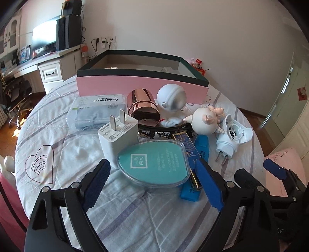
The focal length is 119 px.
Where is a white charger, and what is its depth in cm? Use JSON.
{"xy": [118, 138], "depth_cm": 10.2}
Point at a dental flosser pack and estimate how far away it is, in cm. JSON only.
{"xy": [96, 112], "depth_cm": 15.5}
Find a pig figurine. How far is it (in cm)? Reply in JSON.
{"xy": [204, 121], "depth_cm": 13.9}
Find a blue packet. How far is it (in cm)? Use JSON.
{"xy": [190, 193], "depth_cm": 10.8}
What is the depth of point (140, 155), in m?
0.114
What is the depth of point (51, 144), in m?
0.126
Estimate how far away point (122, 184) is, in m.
0.114
